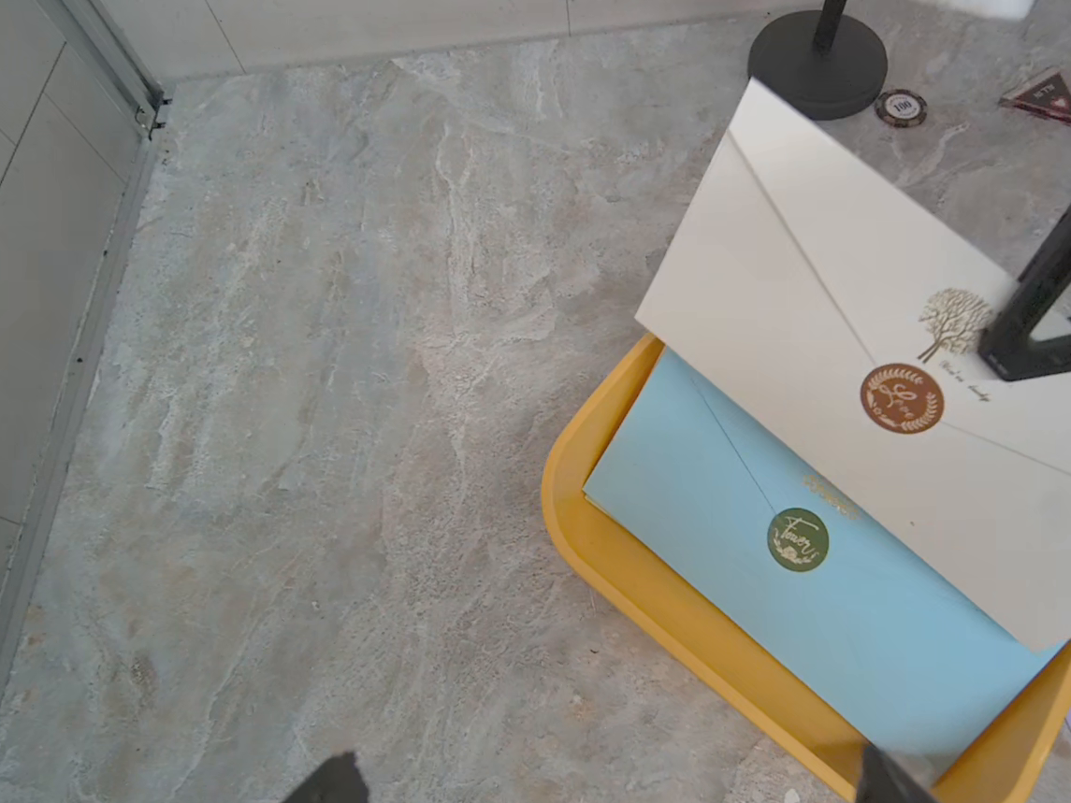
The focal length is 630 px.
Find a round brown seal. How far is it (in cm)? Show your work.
Position in the image: (902, 398)
Edges: (902, 364), (902, 433)
Span in the image = 433 − 364 = 69 px
Real span ≈ 2.6 cm
Distance = focal length × real span ÷ span in the image = 630 × 2.6 ÷ 69 = 23.7 cm
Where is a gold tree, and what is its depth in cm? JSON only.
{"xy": [958, 316], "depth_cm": 22.6}
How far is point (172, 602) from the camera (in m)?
0.353
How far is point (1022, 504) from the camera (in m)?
0.239
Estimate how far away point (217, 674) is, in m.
0.336
